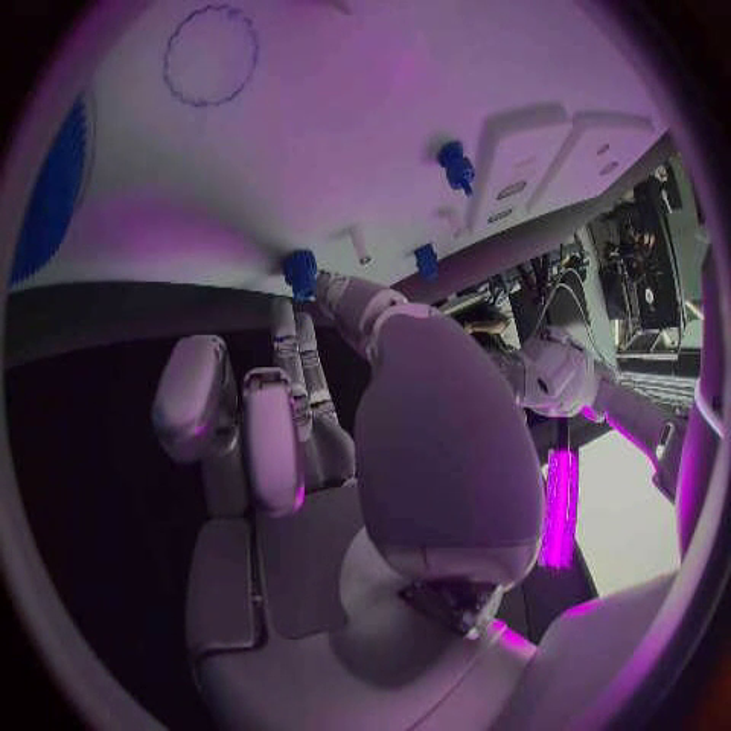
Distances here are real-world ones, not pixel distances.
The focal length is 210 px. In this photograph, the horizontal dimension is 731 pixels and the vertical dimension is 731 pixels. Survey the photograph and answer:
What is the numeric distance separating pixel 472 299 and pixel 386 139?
1.556 metres

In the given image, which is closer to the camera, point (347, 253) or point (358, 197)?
point (358, 197)

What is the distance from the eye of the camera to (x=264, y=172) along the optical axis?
6.1 centimetres

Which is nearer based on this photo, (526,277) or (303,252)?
(303,252)

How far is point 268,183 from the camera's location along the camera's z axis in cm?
6.7

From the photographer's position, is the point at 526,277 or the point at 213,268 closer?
the point at 213,268

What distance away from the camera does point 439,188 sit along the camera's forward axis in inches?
4.16

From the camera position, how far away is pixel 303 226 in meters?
0.101

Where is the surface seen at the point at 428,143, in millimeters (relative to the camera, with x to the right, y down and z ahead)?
(33, -83, 72)

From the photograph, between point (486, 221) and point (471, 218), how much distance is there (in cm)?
1.9

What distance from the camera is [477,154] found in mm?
81

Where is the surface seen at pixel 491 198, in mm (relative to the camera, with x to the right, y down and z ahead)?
(96, -97, 113)

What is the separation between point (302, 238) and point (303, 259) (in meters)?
0.012

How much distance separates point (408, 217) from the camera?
0.130 metres

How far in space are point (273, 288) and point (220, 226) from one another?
76 millimetres

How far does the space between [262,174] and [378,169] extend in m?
0.053

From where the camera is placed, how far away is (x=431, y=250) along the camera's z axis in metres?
0.182

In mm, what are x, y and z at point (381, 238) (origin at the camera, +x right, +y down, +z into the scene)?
(17, -78, 147)

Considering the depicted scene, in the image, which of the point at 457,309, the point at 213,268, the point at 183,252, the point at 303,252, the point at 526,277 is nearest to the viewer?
the point at 183,252

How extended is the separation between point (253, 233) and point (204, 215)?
0.028m

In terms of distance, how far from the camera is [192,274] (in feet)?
0.284

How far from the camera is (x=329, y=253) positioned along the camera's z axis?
0.139 meters

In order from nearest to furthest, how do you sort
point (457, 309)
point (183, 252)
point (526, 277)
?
point (183, 252)
point (526, 277)
point (457, 309)
